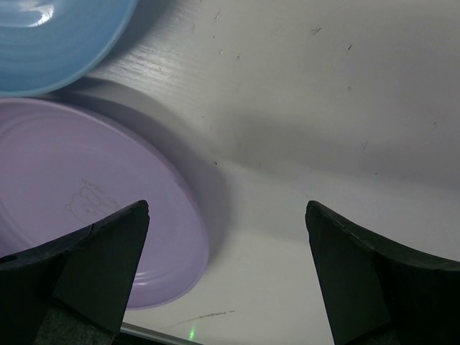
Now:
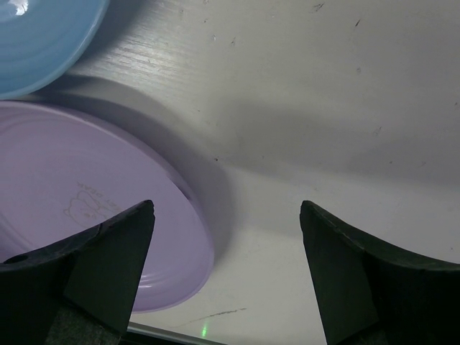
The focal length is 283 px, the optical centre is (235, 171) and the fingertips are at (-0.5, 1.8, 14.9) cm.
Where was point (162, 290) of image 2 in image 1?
[153, 288]
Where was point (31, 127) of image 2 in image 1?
[44, 124]
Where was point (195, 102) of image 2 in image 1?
[199, 109]
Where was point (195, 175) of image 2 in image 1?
[195, 177]
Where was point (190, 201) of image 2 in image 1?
[189, 201]
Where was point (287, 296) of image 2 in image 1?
[278, 299]
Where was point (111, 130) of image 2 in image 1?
[120, 129]
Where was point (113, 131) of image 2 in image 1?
[122, 130]
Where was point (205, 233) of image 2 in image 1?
[201, 232]
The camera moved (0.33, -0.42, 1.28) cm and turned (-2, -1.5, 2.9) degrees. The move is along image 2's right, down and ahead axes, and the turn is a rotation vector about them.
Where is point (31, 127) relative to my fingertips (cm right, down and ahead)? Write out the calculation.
Match in image 1: (44, 124)
Lens distortion: small
With the camera's turn undone = (44, 124) rotated by (2, 1.5, -2.9) degrees = (51, 124)
Shift in x = 51 - 31 = 20 px
Pixels from centre = 51 - 235 = -184 px
Depth = (focal length · move right - pixels from centre · move ahead) / shift = (283 · 0.33 - (-184) · 1.28) / 20 = (93.39 - (-235.52)) / 20 = 328.91 / 20 = 16.4 cm
Right of the camera ≈ -12.0 cm
Down from the camera ≈ -2.6 cm
Offset = (right, down, depth) - fingertips = (-12.0, -2.6, 16.4) - (-0.5, 1.8, 14.9) = (-11.5, -4.4, 1.5) cm
Would the fingertips close on that exact spot? no
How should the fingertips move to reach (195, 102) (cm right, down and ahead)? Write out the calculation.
Match in image 1: (199, 109)
Lens distortion: small
With the camera's turn undone = (199, 109) rotated by (2, 1.5, -2.9) degrees = (203, 101)
Shift in x = 203 - 195 = 8 px, too small to triangulate
Estimated depth ≈ 15.9 cm
Right of the camera = (x - centre x) · depth / focal length = (195 - 235) · 15.9 / 283 = -2.2 cm
Down from the camera = (y - centre y) · depth / focal length = (102 - 171) · 15.9 / 283 = -3.9 cm
Offset = (right, down, depth) - fingertips = (-2.2, -3.9, 15.9) - (-0.5, 1.8, 14.9) = (-1.7, -5.7, 1.0) cm
Would the fingertips close on that exact spot? no
